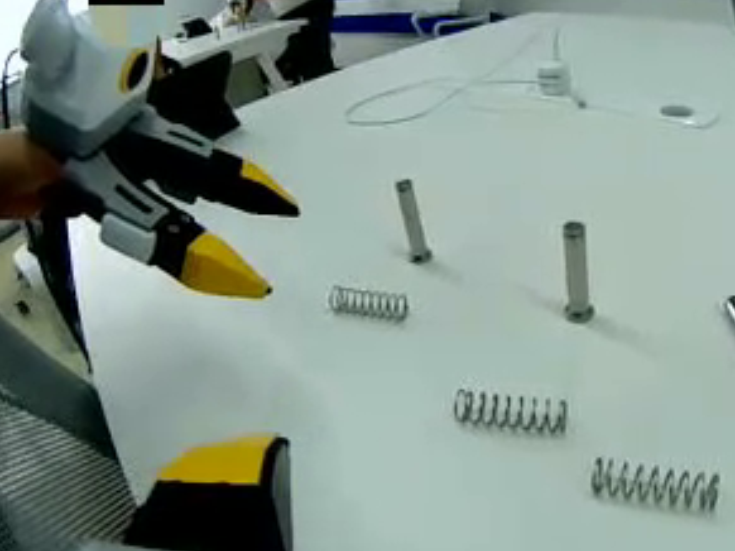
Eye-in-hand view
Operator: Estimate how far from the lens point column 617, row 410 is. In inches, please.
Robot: Maybe 8.7 inches.
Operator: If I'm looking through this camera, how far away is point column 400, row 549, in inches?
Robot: Looks like 7.8 inches.
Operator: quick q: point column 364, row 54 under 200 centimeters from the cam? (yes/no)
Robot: no
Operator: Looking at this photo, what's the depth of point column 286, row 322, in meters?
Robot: Its depth is about 0.350 meters.
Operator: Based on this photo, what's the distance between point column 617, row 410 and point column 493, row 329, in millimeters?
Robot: It's about 89 millimeters.
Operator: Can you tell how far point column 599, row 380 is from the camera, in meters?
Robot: The camera is 0.239 meters from point column 599, row 380.
